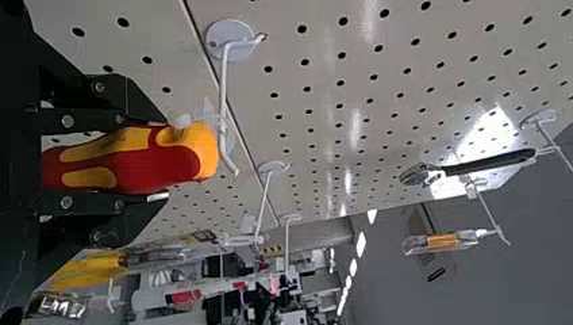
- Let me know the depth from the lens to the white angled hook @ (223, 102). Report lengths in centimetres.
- Around 18 cm.
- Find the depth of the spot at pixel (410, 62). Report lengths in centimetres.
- Around 24 cm.
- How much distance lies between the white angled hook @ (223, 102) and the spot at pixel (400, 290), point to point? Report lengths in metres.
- Around 4.12 m.
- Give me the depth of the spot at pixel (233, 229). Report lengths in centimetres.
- Around 50 cm.
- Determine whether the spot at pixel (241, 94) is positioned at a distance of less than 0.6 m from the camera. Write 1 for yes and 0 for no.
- 1
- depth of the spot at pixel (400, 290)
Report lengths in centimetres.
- Around 365 cm.
